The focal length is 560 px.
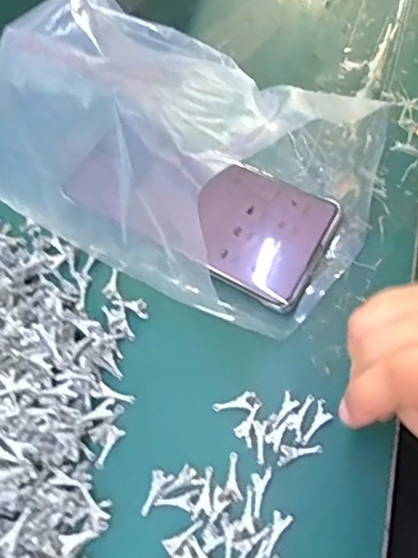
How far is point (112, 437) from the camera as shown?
31.0cm

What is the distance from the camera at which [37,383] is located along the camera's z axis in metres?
0.31

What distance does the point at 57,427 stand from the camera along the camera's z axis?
0.985 feet

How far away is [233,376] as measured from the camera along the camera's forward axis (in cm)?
31.8

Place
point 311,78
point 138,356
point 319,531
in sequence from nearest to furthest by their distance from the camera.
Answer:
1. point 319,531
2. point 138,356
3. point 311,78

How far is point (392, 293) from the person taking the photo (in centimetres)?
27.5

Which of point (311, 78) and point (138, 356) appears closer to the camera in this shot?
point (138, 356)

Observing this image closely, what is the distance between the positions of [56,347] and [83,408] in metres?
0.03

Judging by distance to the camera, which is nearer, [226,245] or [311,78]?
[226,245]

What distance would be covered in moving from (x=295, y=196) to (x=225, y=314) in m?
0.08

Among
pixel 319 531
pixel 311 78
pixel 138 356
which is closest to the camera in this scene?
pixel 319 531

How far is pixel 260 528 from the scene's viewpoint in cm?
28.6

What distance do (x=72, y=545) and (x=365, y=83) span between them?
32.1 cm

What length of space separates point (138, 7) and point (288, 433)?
0.34 metres

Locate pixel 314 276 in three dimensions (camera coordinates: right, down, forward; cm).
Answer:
(6.2, -0.3, 32.5)

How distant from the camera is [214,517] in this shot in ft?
0.95

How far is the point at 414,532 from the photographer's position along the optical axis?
48.1 cm

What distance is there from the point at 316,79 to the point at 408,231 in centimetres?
13.1

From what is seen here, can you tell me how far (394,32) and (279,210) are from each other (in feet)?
0.59

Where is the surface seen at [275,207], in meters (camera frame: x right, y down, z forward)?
(0.041, -0.045, 0.334)

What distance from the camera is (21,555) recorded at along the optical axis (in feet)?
0.95

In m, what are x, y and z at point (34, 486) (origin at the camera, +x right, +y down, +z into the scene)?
(-0.081, 0.094, 0.295)
